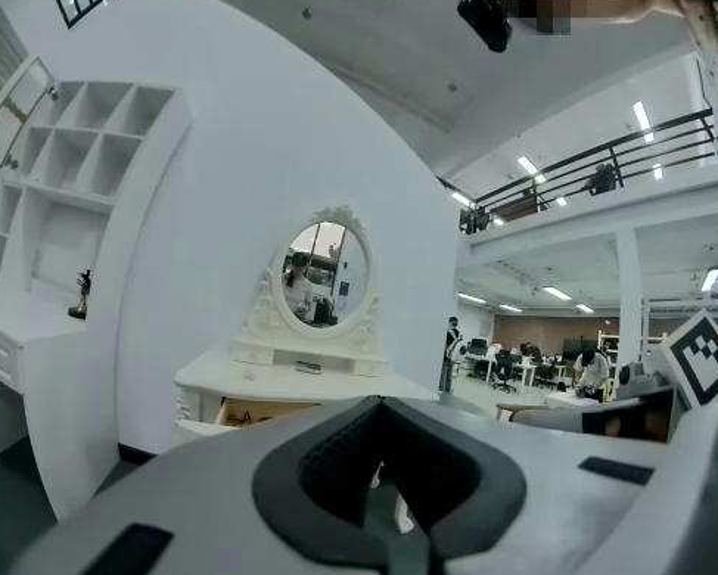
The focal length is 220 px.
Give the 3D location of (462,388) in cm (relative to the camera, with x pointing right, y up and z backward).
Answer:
(247.2, -248.1, -479.5)

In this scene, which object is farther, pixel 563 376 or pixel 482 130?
pixel 563 376

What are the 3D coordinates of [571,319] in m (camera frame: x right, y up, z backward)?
(6.744, -1.028, -5.297)

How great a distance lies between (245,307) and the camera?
104.6 cm

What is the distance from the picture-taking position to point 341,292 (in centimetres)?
122.4

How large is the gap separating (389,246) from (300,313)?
2.167ft

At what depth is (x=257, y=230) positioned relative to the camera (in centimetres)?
108.5

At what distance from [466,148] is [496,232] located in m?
2.367

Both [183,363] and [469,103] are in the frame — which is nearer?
[183,363]

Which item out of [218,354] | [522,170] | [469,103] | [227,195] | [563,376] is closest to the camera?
[218,354]

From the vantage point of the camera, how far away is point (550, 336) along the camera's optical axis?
5.333 meters

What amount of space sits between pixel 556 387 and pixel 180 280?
8.468 metres

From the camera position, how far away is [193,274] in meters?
0.966

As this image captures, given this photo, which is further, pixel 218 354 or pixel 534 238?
pixel 534 238

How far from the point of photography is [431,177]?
1.534 meters

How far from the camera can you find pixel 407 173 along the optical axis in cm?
145.1

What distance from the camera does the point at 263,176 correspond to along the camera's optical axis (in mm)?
1104

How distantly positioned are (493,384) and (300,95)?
6806mm

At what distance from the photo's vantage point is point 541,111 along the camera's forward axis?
263.1cm

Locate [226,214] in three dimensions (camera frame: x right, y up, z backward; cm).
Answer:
(-67.8, 36.8, -103.4)

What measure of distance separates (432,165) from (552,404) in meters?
5.649

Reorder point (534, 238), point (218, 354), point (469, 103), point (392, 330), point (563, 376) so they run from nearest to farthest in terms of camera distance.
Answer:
point (218, 354) < point (392, 330) < point (534, 238) < point (469, 103) < point (563, 376)

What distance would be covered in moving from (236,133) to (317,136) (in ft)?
1.567
